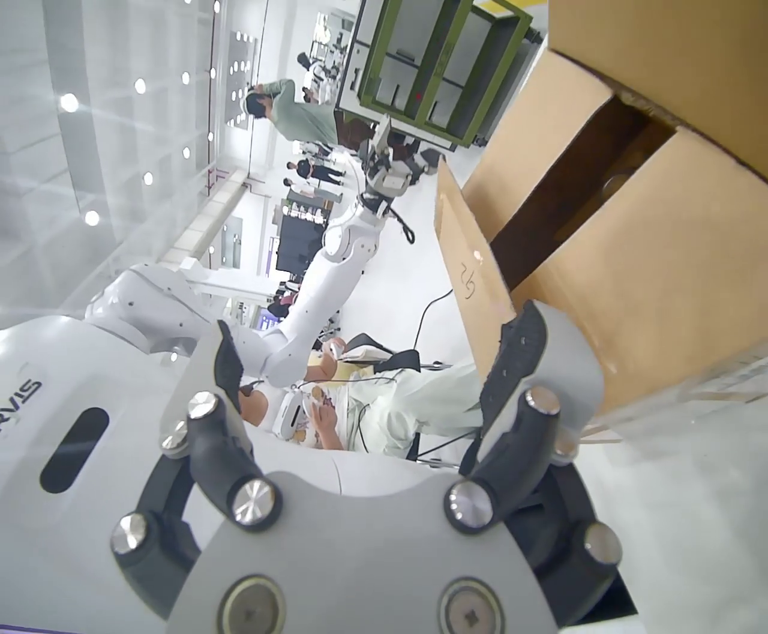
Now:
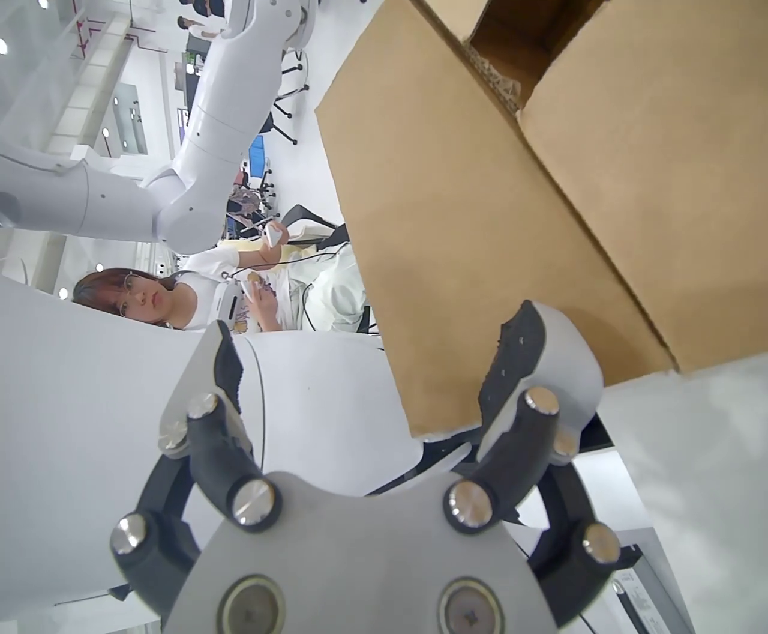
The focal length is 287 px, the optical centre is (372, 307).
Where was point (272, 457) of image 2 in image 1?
hidden
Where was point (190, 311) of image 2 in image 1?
[261, 414]
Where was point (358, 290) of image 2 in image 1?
[411, 418]
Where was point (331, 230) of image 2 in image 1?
[389, 355]
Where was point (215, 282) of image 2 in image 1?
[284, 391]
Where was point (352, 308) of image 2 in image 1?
[404, 434]
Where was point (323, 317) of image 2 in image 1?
[377, 439]
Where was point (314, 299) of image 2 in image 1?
[370, 420]
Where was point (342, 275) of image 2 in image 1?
[399, 402]
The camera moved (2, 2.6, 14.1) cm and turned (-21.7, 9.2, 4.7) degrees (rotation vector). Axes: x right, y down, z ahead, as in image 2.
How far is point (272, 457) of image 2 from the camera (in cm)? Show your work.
Same point in image 1: hidden, so can't triangulate
Estimated depth ≈ 23.2 cm
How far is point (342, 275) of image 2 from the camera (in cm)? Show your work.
Same point in image 1: (399, 402)
Lens distortion: small
With the camera's turn undone = (399, 402) rotated by (21.7, -9.2, -4.7) degrees = (355, 289)
Shift in y = 289 − 275 = 14 px
Pixels from centre = 289 − 307 = -18 px
Depth = (focal length × move down − pixels from centre × move ahead) / shift = (287 × 2.6 − (-18) × 14.1) / 14 = (746.2 − (-253.8)) / 14 = 1000 / 14 = 71.4 cm
